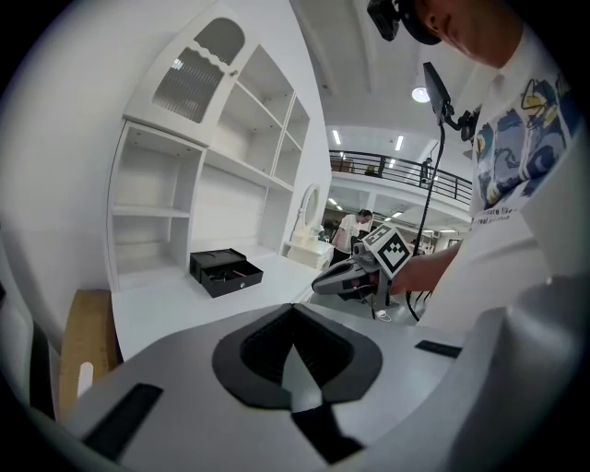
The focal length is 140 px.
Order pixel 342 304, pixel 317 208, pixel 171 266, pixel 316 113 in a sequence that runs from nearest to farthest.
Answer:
pixel 171 266, pixel 316 113, pixel 342 304, pixel 317 208

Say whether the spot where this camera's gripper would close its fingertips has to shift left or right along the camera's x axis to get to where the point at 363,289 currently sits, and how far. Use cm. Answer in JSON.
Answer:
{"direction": "right", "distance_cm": 13.3}

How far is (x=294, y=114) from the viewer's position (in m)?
0.89

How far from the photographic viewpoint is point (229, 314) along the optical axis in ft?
1.20

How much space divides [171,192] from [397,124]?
565.1 centimetres

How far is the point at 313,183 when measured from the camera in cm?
187.2

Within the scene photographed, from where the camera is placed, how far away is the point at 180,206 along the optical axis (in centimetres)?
47.4

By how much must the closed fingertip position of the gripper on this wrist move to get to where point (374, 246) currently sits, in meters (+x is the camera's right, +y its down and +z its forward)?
(0.129, -0.036, 0.103)

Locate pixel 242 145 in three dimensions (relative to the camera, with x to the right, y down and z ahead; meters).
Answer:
(-0.317, -0.582, 0.768)

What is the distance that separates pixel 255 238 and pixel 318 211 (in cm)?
144.6

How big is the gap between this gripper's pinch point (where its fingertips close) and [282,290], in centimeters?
51.5

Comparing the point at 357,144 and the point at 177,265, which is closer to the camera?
the point at 177,265

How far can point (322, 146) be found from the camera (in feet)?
6.08

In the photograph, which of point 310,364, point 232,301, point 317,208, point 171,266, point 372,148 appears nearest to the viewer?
point 310,364

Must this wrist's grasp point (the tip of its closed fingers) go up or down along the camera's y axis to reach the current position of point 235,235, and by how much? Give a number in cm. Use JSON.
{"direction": "up", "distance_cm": 5.9}

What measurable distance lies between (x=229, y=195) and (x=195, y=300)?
0.65 meters

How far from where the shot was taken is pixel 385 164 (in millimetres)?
3789

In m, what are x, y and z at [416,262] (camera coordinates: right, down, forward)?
(0.237, 0.050, 0.213)

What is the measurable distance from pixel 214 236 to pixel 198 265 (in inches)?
14.55

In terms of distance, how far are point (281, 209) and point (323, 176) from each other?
149.3 cm

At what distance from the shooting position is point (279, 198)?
107.0 centimetres

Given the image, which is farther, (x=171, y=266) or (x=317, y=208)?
(x=317, y=208)

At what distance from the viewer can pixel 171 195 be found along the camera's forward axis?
50.7 cm

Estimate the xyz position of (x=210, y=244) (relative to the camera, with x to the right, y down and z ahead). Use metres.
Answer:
(-0.500, 0.052, 0.779)

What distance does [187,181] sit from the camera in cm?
44.1

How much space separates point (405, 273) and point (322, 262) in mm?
1476

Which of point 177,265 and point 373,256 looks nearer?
point 373,256
